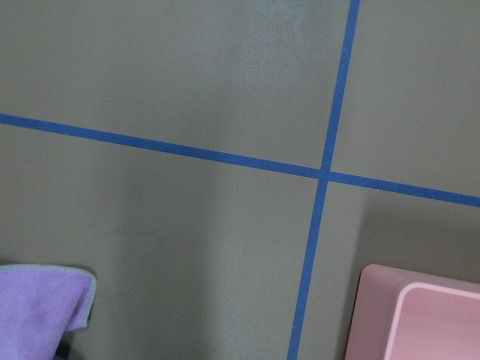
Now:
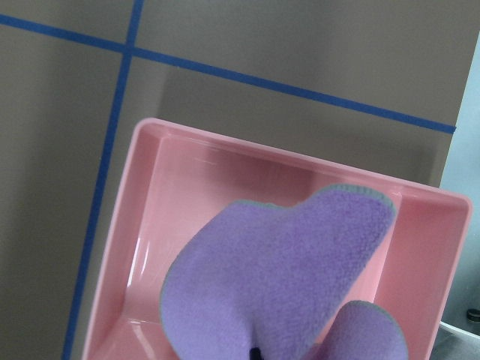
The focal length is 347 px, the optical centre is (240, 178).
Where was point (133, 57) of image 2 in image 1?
[329, 182]
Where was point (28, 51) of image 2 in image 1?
[221, 183]
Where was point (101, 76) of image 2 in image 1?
[296, 205]
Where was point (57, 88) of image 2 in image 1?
[251, 220]
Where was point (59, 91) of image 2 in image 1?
[253, 223]
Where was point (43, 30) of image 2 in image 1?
[237, 161]
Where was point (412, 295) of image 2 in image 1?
out of view
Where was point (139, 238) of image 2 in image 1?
out of view
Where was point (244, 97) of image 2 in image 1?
[452, 217]
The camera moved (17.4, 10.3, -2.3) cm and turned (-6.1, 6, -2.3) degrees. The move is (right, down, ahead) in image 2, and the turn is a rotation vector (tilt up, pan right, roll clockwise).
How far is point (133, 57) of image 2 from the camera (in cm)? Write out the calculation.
Same point in image 1: (329, 182)
Lens distortion: small
Without the rotation = (329, 182) rotated by (6.1, -6, 2.3) degrees = (292, 148)
Shift in x = 292 − 133 = 159 px
Pixels from centre = 292 − 240 = 52 px
Depth = (focal length × move right − pixels from centre × move ahead) / shift = (347 × 17.4 − 52 × (-2.3)) / 159 = (6037.8 − (-119.6)) / 159 = 6157.4 / 159 = 38.7 cm
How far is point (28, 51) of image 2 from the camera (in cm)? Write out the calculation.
Same point in image 1: (221, 183)
Lens distortion: small
Without the rotation = (221, 183) rotated by (6.1, -6, 2.3) degrees = (185, 144)
Shift in x = 185 − 28 = 157 px
Pixels from centre = 185 − 240 = -55 px
Depth = (focal length × move right − pixels from centre × move ahead) / shift = (347 × 17.4 − (-55) × (-2.3)) / 157 = (6037.8 − 126.5) / 157 = 5911.3 / 157 = 37.7 cm
